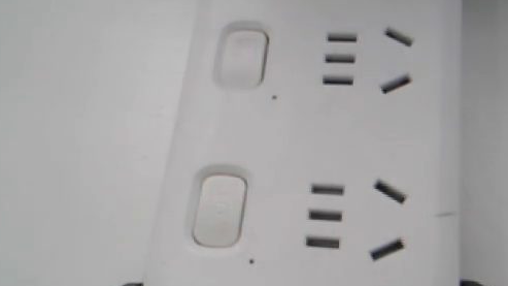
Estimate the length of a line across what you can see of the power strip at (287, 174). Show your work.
True size ≈ 6.9 cm
Edge pixels: (166, 174), (456, 176)
Size in pixels = √((456 − 166)² + (176 − 174)²) = 290 px
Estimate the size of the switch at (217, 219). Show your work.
True size ≈ 1.7 cm
Edge pixels: (213, 247), (225, 176)
Size in pixels = √((225 − 213)² + (247 − 176)²) = 72 px
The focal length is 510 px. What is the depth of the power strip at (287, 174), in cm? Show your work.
Distance = focal length × true size / size in pixels = 510 × 6.9 / 290 = 12.1 cm
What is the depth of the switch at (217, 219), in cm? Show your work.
Distance = focal length × true size / size in pixels = 510 × 1.7 / 72 = 12.0 cm
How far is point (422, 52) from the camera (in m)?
0.127
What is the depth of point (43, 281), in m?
0.148
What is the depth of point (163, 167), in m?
0.157
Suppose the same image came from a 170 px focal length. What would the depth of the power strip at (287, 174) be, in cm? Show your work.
Distance = focal length × true size / size in pixels = 170 × 6.9 / 290 = 4.0 cm
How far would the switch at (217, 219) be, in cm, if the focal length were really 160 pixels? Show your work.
Distance = focal length × true size / size in pixels = 160 × 1.7 / 72 = 3.8 cm
